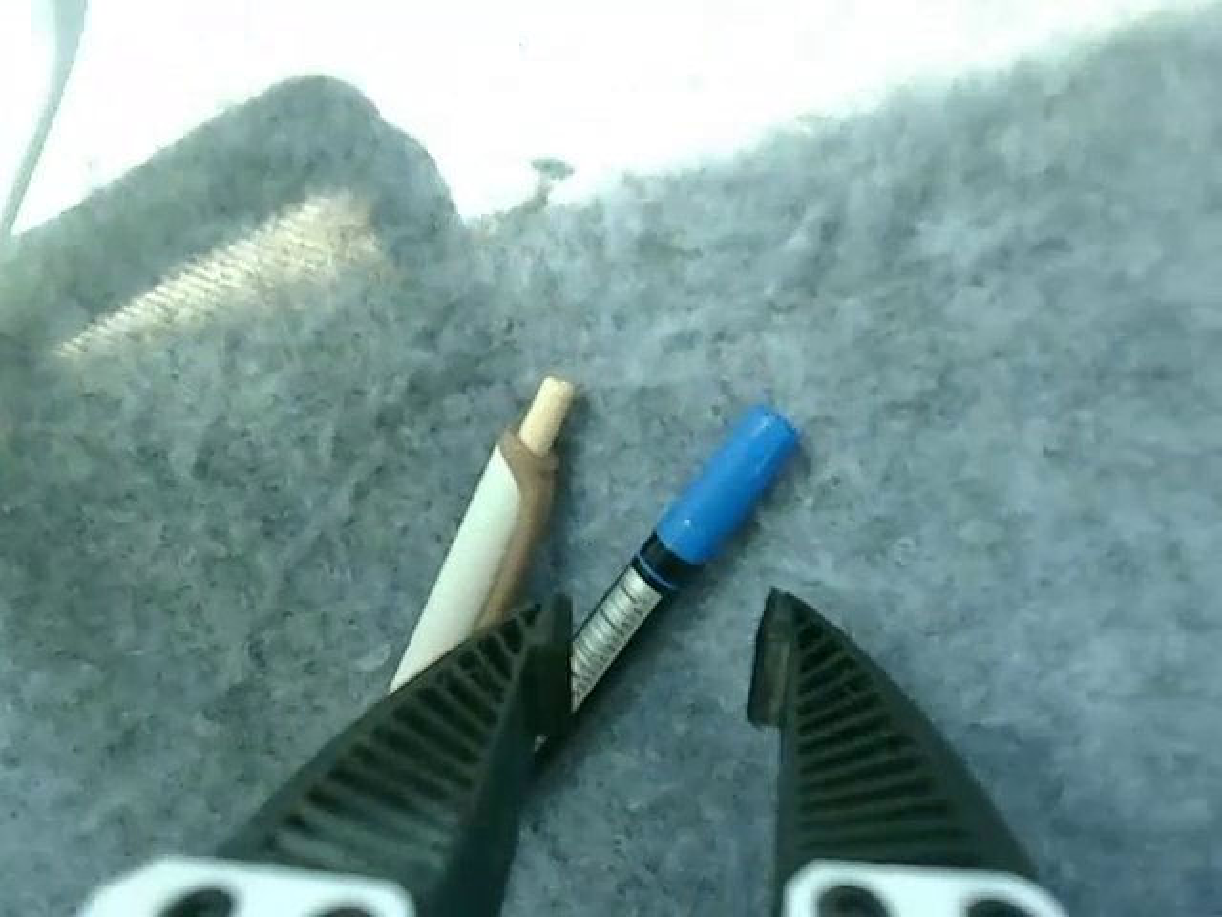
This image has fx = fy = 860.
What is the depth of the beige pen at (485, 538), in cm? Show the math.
Actual size: about 1.3 cm
Edge pixels: (458, 526), (530, 558)
Size in the image = sqrt((530 - 458)^2 + (558 - 526)^2) = 79 px
Distance from the camera = focal length * actual size / size in the image = 860 * 1.3 / 79 = 14.2 cm
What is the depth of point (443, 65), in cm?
14.0
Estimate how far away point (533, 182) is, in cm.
13.9
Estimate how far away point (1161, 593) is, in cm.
12.5
